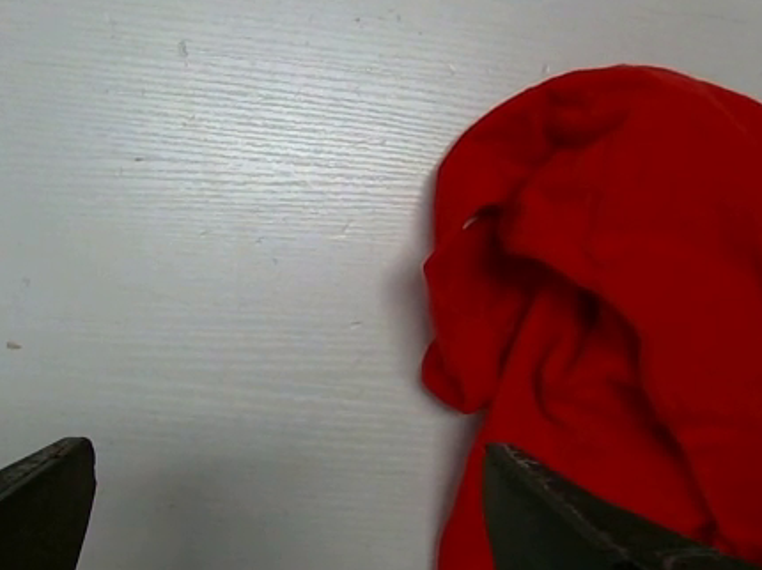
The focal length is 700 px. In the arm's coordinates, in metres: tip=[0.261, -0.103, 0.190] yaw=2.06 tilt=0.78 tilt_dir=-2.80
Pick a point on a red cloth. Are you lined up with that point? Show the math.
Red cloth: at (651, 300)
Spot straight below the gripper: (247, 370)
Gap right in the image ~ 0.151 m
Gap up in the image ~ 0.033 m
Image right, in the arm's axes = (cos(yaw), sin(yaw)) = (cos(2.06), sin(2.06)) = (-0.470, 0.883)
Image up, in the arm's axes = (-sin(yaw), cos(yaw)) = (-0.883, -0.470)
Move = gap right * image right + gap up * image up = 0.151 * (-0.470, 0.883) + 0.033 * (-0.883, -0.470) = (-0.100, 0.118) m
New position = tip + move = (0.261, -0.103) + (-0.100, 0.118) = (0.161, 0.015) m
Length of the move = sqrt((-0.100)**2 + 0.118**2) = 0.155 m
Lined up (within 0.02 m)? 0.155 >= 0.02, so no
